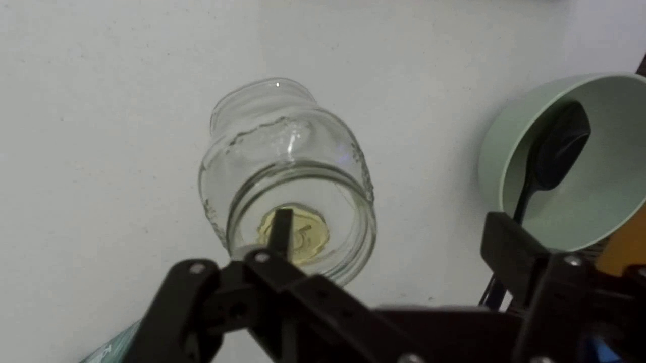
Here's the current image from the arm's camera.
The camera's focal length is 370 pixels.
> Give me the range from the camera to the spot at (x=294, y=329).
95 millimeters
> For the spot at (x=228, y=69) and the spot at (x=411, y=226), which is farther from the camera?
the spot at (x=411, y=226)
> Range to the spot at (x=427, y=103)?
314 millimeters
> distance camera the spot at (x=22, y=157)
264 millimeters
